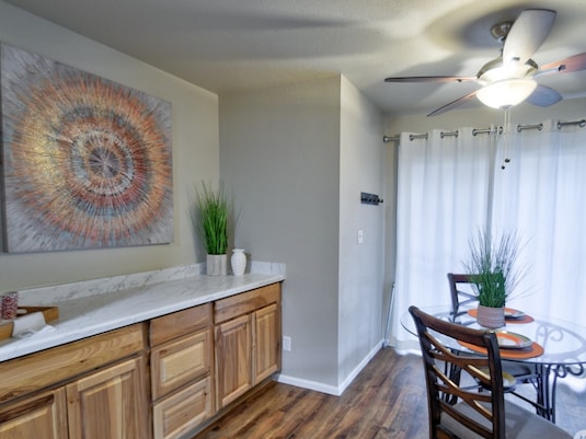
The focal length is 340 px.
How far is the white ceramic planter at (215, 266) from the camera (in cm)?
262.9
